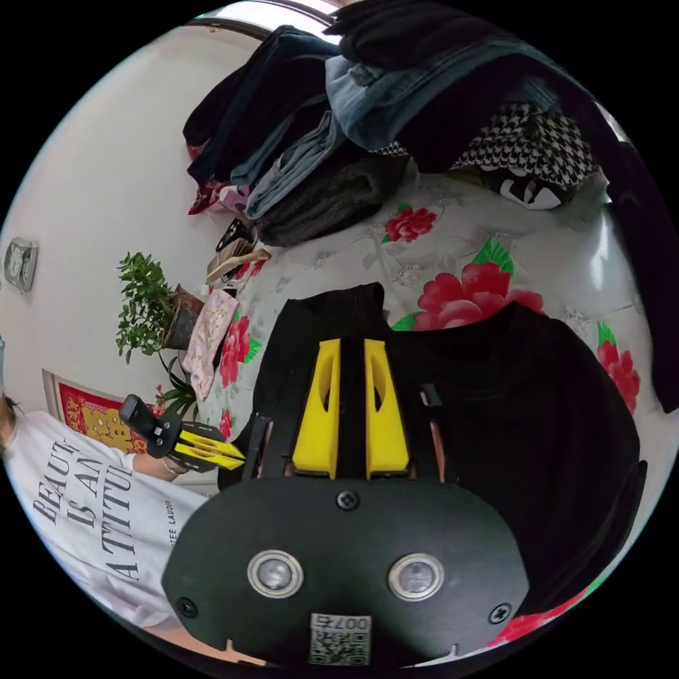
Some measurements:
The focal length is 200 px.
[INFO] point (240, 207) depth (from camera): 71.7 cm
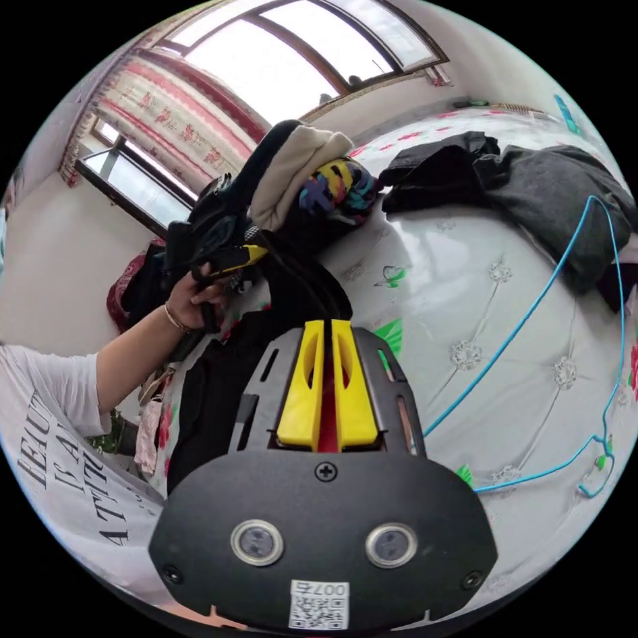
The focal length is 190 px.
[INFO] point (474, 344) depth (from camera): 16.8 cm
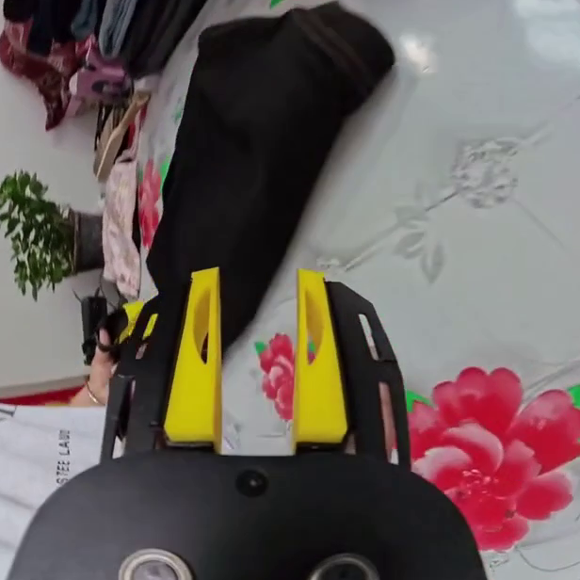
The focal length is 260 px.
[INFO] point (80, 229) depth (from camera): 68.4 cm
